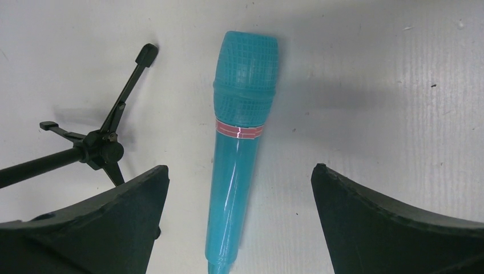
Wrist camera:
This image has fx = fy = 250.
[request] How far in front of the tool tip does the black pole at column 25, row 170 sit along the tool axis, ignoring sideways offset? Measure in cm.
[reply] 2.4
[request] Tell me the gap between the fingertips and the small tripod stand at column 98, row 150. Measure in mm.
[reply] 173
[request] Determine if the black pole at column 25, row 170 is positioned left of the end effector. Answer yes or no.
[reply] yes
